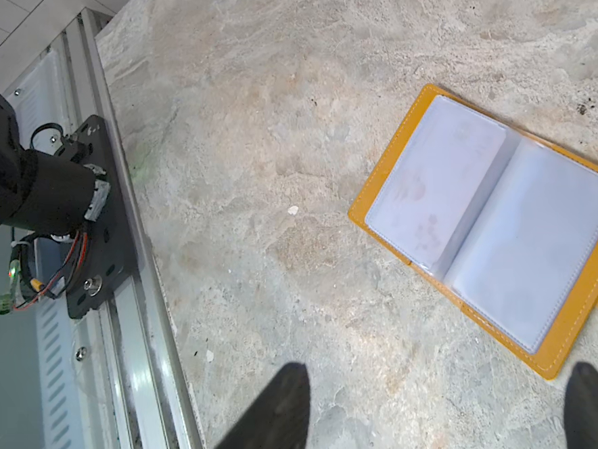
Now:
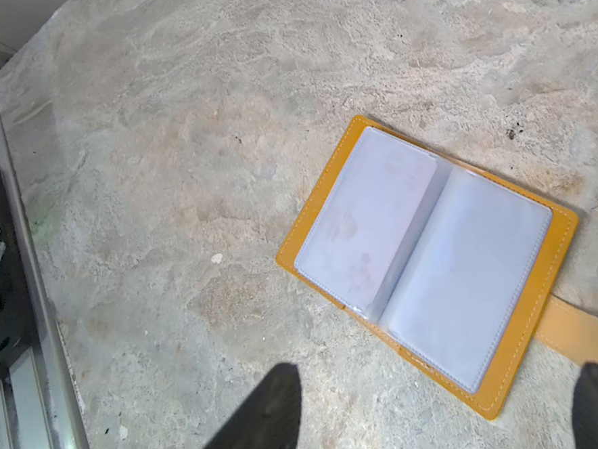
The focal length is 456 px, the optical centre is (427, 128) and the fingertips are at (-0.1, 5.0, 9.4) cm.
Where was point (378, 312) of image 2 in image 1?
[443, 270]
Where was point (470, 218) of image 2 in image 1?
[537, 188]
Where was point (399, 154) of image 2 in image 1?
[468, 123]
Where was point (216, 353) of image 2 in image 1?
[291, 295]
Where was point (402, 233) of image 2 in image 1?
[469, 199]
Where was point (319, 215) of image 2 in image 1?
[389, 176]
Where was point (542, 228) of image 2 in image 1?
out of view
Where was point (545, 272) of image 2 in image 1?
out of view
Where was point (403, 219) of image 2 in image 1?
[470, 185]
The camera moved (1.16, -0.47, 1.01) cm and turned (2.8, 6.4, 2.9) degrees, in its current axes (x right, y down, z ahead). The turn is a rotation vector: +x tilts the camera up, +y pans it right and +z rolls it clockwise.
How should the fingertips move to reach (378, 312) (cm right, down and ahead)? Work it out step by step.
Match in image 1: (443, 270)
Lens distortion: small
With the camera's turn undone = (443, 270) rotated by (-2.8, -6.4, -2.9) degrees = (400, 295)
Disparity in x = 400 - 378 = 22 px
Pixels from centre = 400 - 427 = -27 px
Depth = (focal length * move right - pixels from centre * move ahead) / disparity = (456 * 1.16 - (-27) * 1.01) / 22 = (528.96 - (-27.27)) / 22 = 556.23 / 22 = 25.3 cm
Right of the camera ~ -2.7 cm
Down from the camera ~ 9.5 cm
From the fingertips = (right, down, depth) - fingertips = (-2.7, 9.5, 25.3) - (-0.1, 5.0, 9.4) = (-2.6, 4.5, 15.9) cm
Is that point where the fingertips would close? no
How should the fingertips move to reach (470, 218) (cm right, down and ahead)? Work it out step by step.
Match in image 1: (537, 188)
Lens distortion: small
With the camera's turn undone = (537, 188) rotated by (-2.8, -6.4, -2.9) degrees = (488, 205)
Disparity in x = 488 - 470 = 18 px
Pixels from centre = 488 - 427 = 61 px
Depth = (focal length * move right - pixels from centre * move ahead) / disparity = (456 * 1.16 - 61 * 1.01) / 18 = (528.96 - 61.61) / 18 = 467.35 / 18 = 26.0 cm
Right of the camera ~ 2.4 cm
Down from the camera ~ 4.8 cm
From the fingertips = (right, down, depth) - fingertips = (2.4, 4.8, 26.0) - (-0.1, 5.0, 9.4) = (2.5, -0.2, 16.6) cm
Is that point where the fingertips would close? no
